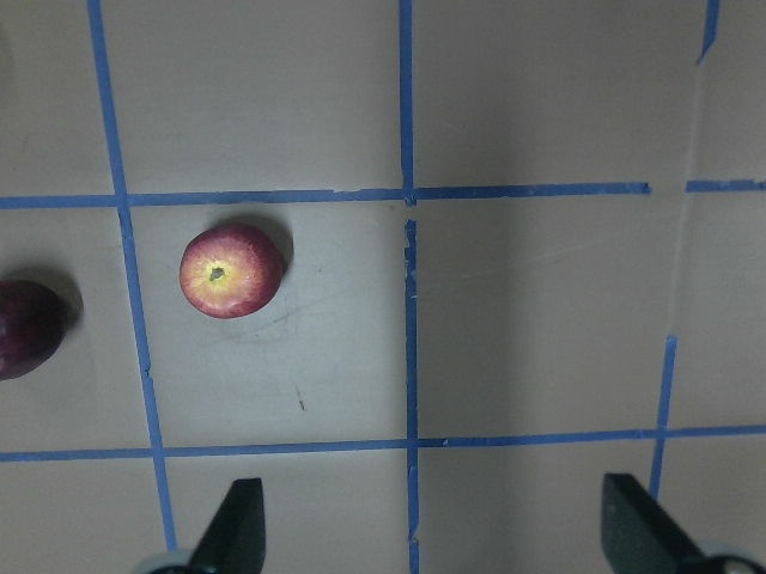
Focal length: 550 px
Judging by the camera image, is 'the gripper is not to the left of the red apple seen at x=232, y=268' false or true?
true
If a bug swapped left and right in a detector, which object would it wrongly call the right one, the maroon apple seen at x=32, y=313 or the red apple seen at x=232, y=268?
the maroon apple
